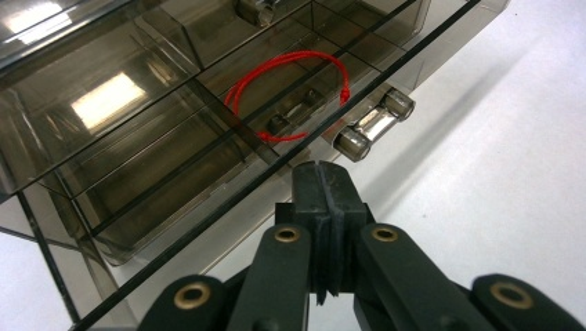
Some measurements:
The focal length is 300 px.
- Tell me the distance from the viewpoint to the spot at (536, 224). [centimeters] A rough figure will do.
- 14 centimeters
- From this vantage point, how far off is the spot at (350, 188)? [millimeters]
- 87 millimeters
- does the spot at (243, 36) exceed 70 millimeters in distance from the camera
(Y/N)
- Y
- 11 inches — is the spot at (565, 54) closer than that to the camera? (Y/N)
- Y
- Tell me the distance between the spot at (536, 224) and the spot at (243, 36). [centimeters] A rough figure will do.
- 16 centimeters
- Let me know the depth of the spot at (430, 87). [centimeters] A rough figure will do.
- 19 centimeters
